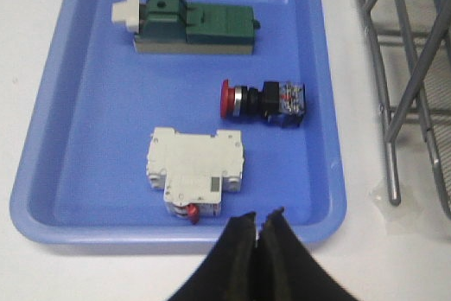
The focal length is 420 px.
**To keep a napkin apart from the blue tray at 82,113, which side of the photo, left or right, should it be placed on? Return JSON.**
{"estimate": "right"}

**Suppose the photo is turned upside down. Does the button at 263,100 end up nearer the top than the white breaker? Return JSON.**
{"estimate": "no"}

